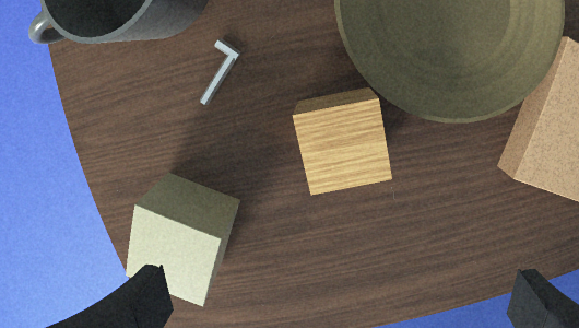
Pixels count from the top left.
Query: Of the two, the spot at pixel 37,229 and the cube at 342,140, which is closest to the camera?
Result: cube at 342,140
Query: Of the two, the hex key at 222,69 and the spot at pixel 361,113, which is closest to the camera?
Result: spot at pixel 361,113
Query: Of the two, the spot at pixel 66,291 and the box at 577,127, which is closest to the camera?
Result: box at 577,127
Query: Of the two, the spot at pixel 169,163 and the plate at 449,3, which is closest to the camera?
Result: plate at 449,3
Query: Of the two, the spot at pixel 303,60 and the spot at pixel 309,259, which is closest to the camera?
Result: spot at pixel 303,60
Query: How far off is the spot at pixel 35,151 from whoever took this picture? I need it in centimeters. Digits only.
Result: 121.6
Query: What's the straight distance from the hex key at 222,69 over to the plate at 449,3? I need it in centimeters. Digits only.
Result: 15.3
